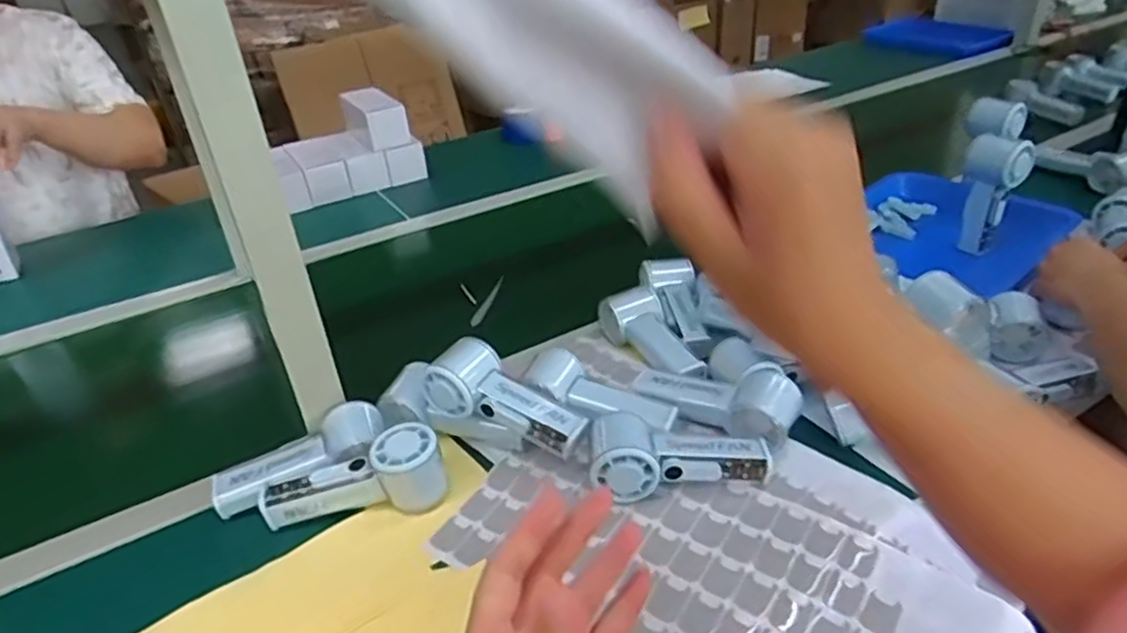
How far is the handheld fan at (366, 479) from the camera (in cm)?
60.3
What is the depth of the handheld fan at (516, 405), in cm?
63.5
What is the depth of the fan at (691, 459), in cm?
60.5
